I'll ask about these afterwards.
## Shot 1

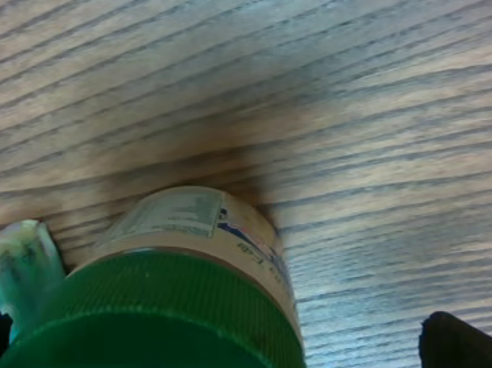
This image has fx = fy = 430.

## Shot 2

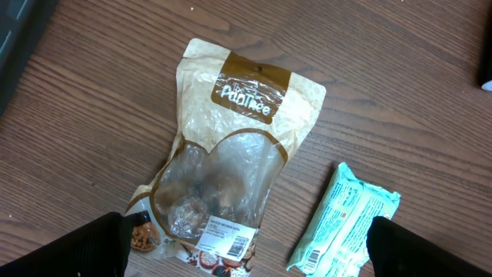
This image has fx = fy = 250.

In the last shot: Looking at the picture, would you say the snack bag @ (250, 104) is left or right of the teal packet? left
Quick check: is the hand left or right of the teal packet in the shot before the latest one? right
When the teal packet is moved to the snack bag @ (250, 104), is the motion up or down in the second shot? up
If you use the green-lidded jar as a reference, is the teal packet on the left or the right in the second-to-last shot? left
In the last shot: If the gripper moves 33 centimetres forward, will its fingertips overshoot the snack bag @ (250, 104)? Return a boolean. True
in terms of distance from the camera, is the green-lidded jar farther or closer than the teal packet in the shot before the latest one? closer
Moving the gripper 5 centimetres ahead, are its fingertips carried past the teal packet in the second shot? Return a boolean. False
